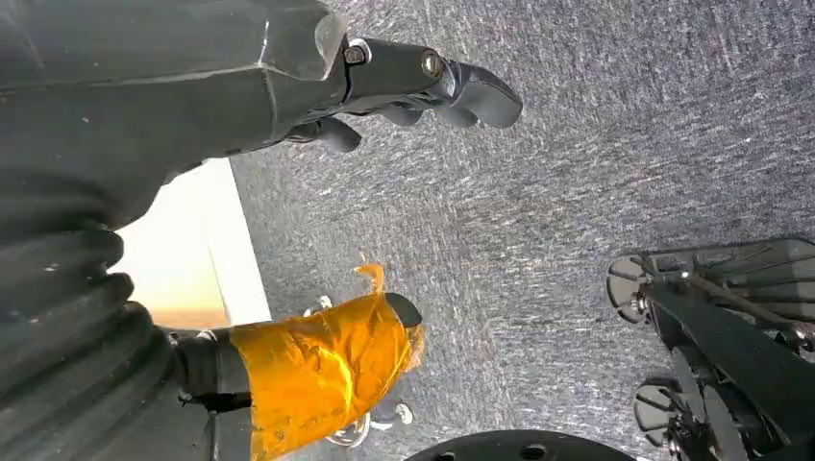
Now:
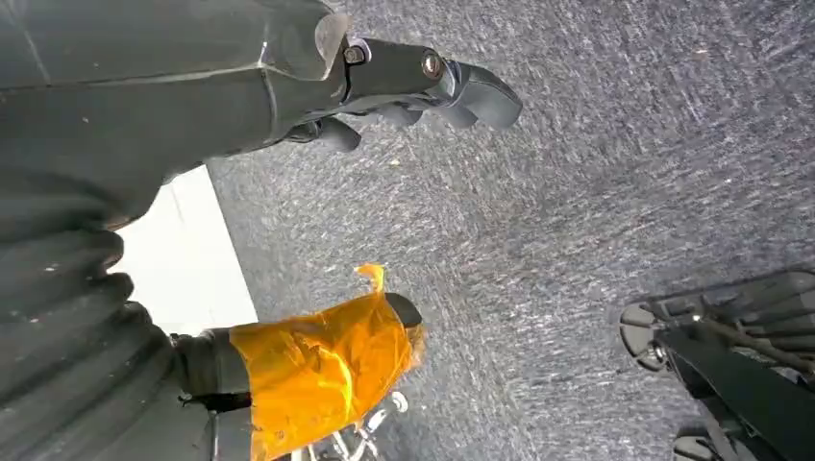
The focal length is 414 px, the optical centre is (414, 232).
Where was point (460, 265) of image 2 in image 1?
[457, 201]
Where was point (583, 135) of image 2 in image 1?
[605, 76]
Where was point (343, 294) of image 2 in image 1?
[336, 218]
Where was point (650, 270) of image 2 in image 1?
[647, 224]
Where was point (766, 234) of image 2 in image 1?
[773, 200]
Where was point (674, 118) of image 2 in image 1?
[705, 66]
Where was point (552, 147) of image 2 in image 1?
[569, 86]
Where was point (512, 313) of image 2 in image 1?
[503, 254]
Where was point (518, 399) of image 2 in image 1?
[496, 336]
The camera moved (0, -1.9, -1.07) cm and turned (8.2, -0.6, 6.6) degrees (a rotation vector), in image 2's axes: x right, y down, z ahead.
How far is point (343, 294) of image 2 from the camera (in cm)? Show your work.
Same point in image 1: (336, 218)
Lens distortion: small
With the camera's turn undone = (336, 218) rotated by (-8.2, 0.6, -6.6) degrees = (342, 286)
Shift in y = 286 − 294 = -8 px, too small to triangulate
Estimated depth ≈ 96.2 cm
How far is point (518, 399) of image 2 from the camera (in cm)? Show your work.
Same point in image 1: (496, 336)
Lens distortion: small
With the camera's turn undone = (496, 336) rotated by (-8.2, 0.6, -6.6) degrees = (520, 391)
Shift in y = 391 − 399 = -8 px, too small to triangulate
Estimated depth ≈ 68.8 cm
